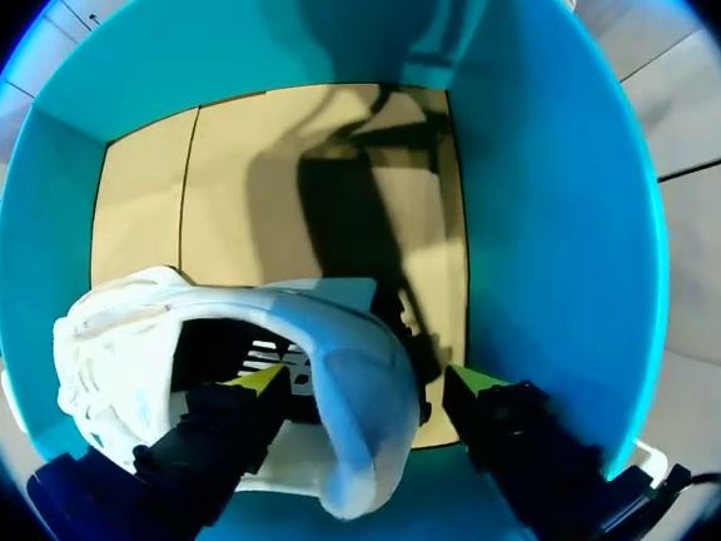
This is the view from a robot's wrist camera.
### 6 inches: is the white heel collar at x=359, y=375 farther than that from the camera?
No.

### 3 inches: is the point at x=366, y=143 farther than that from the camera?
Yes.

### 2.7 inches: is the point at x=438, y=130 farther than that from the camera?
Yes.

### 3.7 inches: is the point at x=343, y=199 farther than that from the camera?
Yes.

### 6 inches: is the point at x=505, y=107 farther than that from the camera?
No.

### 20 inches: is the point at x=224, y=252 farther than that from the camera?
No.

